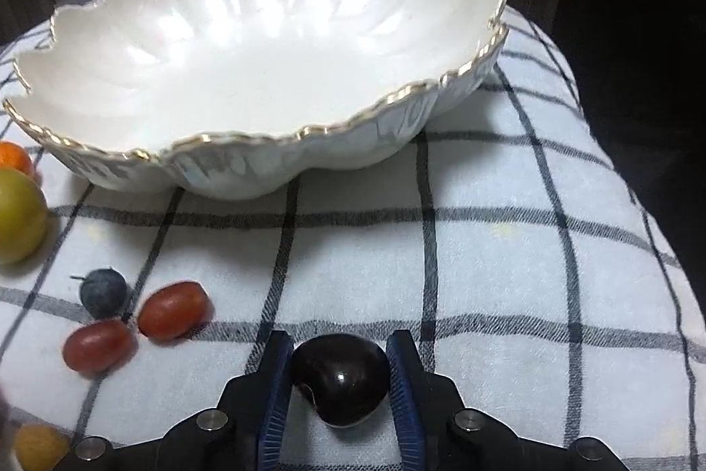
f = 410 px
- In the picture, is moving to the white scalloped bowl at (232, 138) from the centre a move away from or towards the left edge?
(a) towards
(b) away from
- (a) towards
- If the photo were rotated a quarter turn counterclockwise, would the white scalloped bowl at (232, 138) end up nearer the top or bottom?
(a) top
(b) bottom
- (b) bottom
